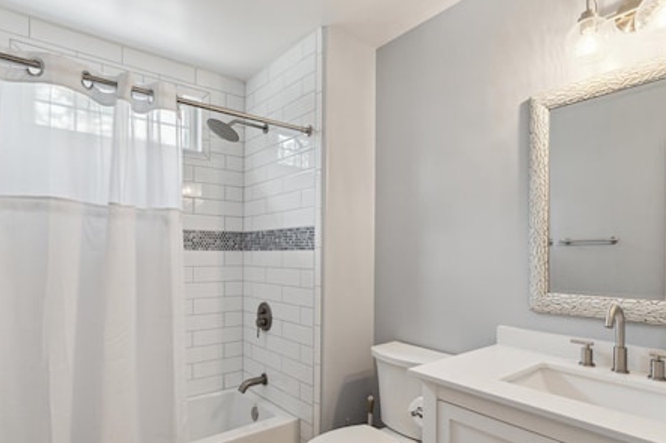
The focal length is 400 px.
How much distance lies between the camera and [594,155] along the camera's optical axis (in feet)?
4.42

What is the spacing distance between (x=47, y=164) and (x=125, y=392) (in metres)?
0.89

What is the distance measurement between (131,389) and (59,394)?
22cm

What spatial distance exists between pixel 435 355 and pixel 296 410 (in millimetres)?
873

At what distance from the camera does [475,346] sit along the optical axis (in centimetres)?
164

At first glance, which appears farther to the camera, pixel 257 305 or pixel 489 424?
pixel 257 305

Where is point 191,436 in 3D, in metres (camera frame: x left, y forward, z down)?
(0.85, 2.40, 1.32)

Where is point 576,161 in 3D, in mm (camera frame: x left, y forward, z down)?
(-892, 1391, -216)

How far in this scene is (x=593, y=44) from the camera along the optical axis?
52.6 inches

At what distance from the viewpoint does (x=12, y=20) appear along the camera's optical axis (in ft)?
7.21

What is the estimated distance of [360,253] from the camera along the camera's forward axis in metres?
2.16

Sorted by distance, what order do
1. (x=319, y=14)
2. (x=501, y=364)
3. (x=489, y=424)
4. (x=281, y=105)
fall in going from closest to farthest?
(x=489, y=424) < (x=501, y=364) < (x=319, y=14) < (x=281, y=105)

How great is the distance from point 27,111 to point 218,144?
126 cm

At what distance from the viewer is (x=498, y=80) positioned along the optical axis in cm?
166

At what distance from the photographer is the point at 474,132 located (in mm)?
1734

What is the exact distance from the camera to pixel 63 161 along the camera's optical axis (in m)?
1.58

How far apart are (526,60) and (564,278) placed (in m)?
0.87

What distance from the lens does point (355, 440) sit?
1566 millimetres

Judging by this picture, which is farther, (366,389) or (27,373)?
(366,389)

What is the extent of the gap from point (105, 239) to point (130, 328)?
0.36m

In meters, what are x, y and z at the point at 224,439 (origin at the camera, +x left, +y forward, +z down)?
(0.52, 1.89, 1.07)

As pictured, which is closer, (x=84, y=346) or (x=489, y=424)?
(x=489, y=424)

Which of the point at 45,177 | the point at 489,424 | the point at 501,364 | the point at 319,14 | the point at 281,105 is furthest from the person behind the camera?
the point at 281,105
